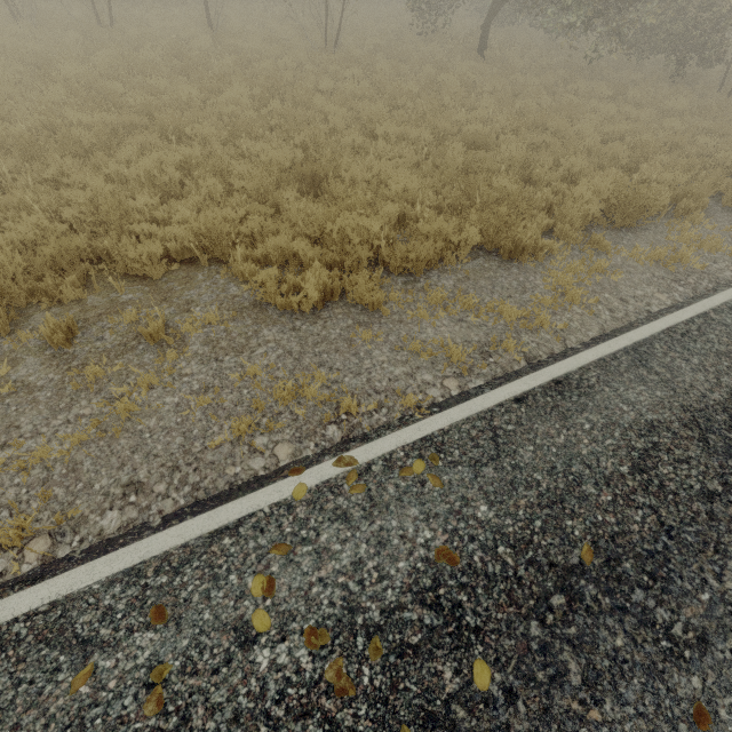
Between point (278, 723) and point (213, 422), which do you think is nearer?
point (278, 723)

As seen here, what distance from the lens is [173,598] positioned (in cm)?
258

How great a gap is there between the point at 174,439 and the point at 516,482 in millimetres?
3237

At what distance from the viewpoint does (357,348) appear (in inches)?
177

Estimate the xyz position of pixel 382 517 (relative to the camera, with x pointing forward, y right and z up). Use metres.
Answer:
(3.02, 0.14, -1.25)

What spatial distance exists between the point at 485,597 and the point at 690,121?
626 inches

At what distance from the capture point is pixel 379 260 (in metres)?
5.54

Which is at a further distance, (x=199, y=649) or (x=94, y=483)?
(x=94, y=483)

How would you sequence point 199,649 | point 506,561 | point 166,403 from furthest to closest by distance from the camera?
point 166,403, point 506,561, point 199,649

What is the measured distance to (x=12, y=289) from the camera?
13.5ft

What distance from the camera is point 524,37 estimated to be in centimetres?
1845

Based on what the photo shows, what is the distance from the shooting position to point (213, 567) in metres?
2.72

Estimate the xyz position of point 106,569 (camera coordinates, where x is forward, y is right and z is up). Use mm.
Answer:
(2688, -1902, -1491)

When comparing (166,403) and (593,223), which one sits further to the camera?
(593,223)

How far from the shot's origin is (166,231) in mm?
5574

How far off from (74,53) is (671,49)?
21.7 metres

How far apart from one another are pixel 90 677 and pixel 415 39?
22.4 metres

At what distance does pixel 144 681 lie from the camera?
227 cm

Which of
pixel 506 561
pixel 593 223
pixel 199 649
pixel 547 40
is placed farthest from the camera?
pixel 547 40

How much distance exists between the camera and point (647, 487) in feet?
10.9

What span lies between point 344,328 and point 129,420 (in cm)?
255

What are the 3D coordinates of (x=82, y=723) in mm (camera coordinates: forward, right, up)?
(2137, -1653, -2087)

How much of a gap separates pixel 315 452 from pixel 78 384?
2621 millimetres
